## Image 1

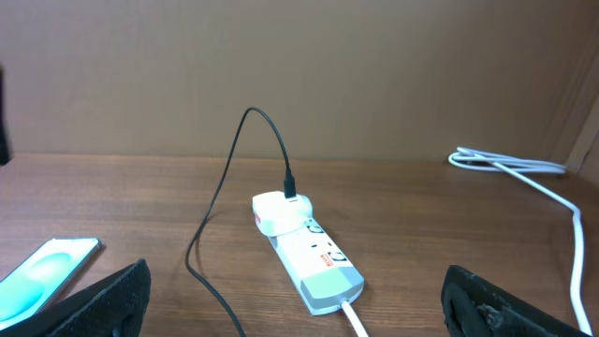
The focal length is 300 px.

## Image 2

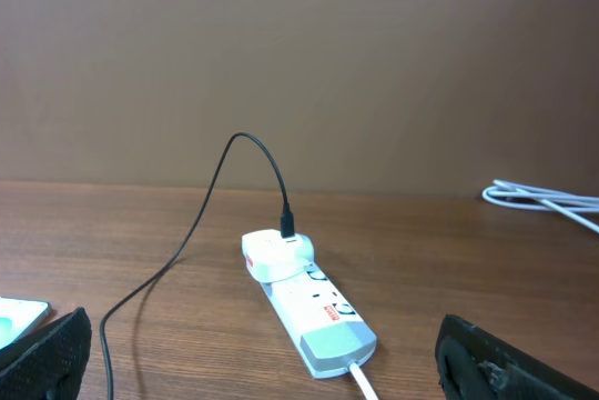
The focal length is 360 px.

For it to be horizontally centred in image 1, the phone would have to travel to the right.
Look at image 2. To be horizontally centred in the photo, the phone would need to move right.
